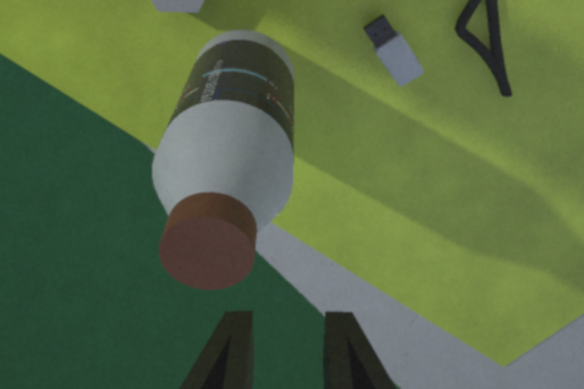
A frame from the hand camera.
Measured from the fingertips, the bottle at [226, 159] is 4 inches away.
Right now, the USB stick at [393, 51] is 8 inches from the gripper tips.
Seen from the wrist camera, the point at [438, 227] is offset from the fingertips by 4 inches to the right.
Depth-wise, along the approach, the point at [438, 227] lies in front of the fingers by 8 inches.
